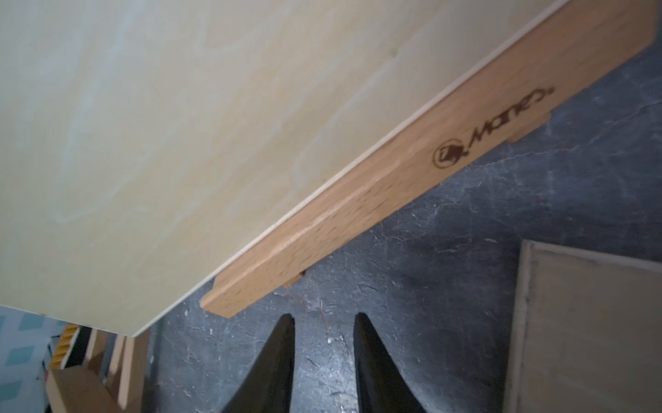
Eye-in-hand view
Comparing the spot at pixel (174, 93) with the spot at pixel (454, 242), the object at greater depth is the spot at pixel (454, 242).
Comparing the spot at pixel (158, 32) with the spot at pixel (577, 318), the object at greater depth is the spot at pixel (577, 318).
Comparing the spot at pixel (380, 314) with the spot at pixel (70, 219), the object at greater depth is the spot at pixel (380, 314).
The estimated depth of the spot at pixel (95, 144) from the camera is 3 inches.
